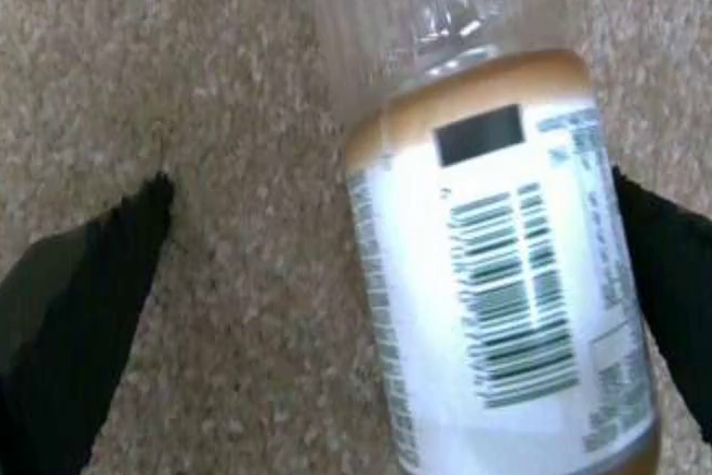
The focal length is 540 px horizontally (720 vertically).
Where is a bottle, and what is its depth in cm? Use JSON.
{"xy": [494, 245], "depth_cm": 9.1}
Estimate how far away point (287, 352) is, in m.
0.124
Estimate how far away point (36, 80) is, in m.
0.113
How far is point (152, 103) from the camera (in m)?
0.120
